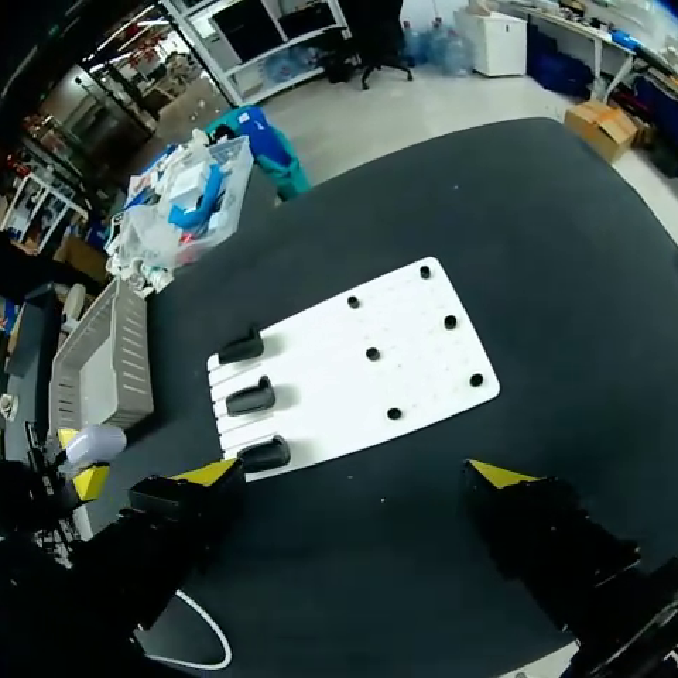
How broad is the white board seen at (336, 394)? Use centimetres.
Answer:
Close to 15.9 centimetres.
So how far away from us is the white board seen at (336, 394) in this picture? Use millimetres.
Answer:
291 millimetres from the camera.
